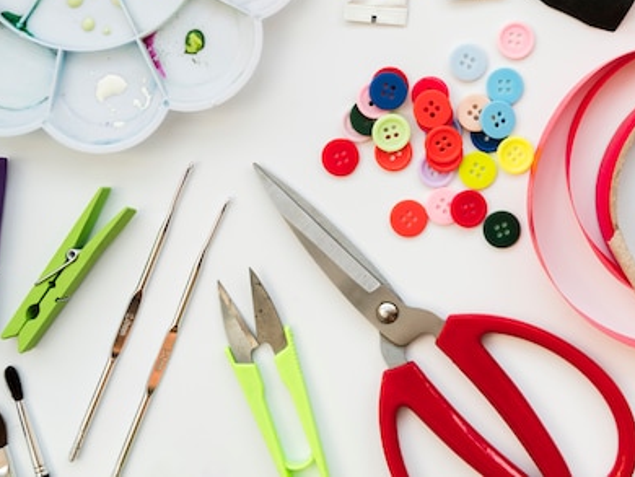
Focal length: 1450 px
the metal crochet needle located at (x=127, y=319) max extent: 13 cm
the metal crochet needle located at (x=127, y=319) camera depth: 57 cm
